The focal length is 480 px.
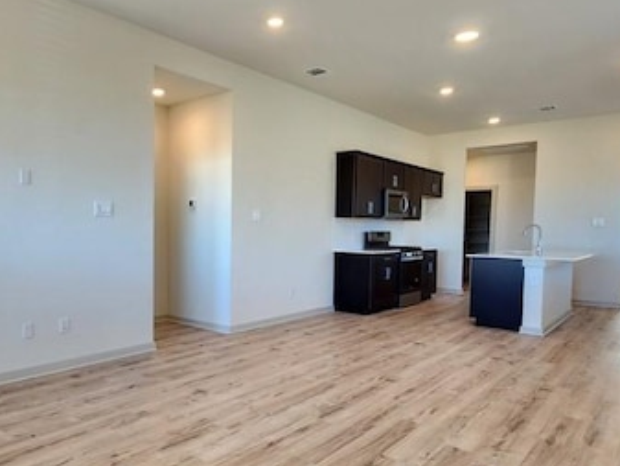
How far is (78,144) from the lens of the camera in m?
3.64

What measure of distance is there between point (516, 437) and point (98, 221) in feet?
10.8

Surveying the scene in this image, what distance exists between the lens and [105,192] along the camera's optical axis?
3853 millimetres

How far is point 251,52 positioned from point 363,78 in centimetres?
154

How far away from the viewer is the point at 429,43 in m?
4.76

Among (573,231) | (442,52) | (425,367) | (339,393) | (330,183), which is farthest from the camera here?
(573,231)

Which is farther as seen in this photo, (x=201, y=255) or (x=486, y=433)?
(x=201, y=255)

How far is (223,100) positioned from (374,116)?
3209 millimetres

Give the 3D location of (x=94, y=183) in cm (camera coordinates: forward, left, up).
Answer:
(376, 180, 41)

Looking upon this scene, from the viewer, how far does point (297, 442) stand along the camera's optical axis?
8.44ft

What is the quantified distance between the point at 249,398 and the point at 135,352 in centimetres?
145

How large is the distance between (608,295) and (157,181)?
6.75 meters

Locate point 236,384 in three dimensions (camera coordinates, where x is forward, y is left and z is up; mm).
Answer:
(3478, 566, -1124)

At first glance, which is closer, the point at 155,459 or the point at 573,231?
the point at 155,459

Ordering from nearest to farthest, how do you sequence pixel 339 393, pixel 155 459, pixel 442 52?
pixel 155 459
pixel 339 393
pixel 442 52

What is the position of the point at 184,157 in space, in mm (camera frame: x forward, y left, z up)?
(5558, 1511, 884)

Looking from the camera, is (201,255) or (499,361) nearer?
(499,361)

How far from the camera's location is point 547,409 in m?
3.36

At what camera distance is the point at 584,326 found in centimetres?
635

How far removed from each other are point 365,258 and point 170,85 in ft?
10.8

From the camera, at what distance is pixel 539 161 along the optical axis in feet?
27.3

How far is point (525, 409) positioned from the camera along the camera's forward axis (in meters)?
3.33

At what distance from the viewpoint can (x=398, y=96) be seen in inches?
264
